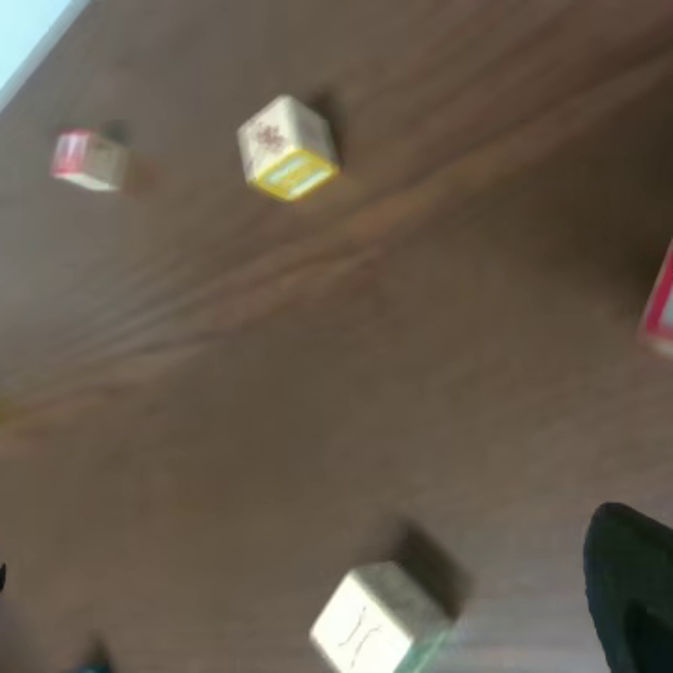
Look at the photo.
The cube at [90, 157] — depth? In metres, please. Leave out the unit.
0.392
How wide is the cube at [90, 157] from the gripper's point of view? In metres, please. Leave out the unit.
0.045
